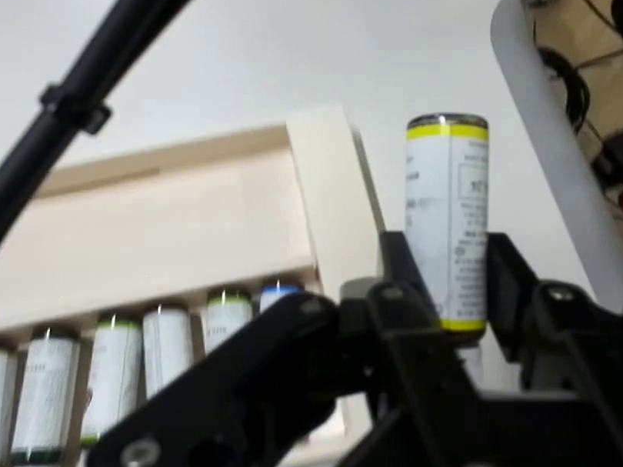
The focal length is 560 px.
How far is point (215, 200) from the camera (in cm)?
33.8
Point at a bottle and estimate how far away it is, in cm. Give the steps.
Location: (447, 222)
Opposite edges: (405, 224), (488, 226)
Apparent size = √((488 − 405)² + (226 − 224)²) = 83 px
Real size ≈ 2.3 cm
Distance from the camera = focal length × real size ÷ apparent size = 560 × 2.3 ÷ 83 = 15.5 cm
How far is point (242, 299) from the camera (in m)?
0.297
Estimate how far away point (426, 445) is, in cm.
7.4
